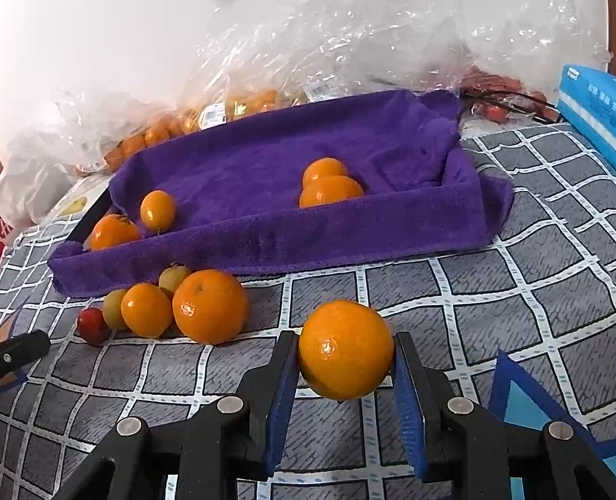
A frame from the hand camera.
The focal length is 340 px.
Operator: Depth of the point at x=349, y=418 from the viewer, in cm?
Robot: about 12.3 cm
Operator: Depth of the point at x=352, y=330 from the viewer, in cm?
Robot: about 10.3 cm
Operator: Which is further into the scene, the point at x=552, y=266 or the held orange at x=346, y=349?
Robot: the point at x=552, y=266
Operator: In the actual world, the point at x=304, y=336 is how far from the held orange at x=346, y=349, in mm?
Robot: about 17 mm
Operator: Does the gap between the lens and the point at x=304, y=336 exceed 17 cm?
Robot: no
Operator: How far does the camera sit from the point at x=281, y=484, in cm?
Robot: about 10.6 cm
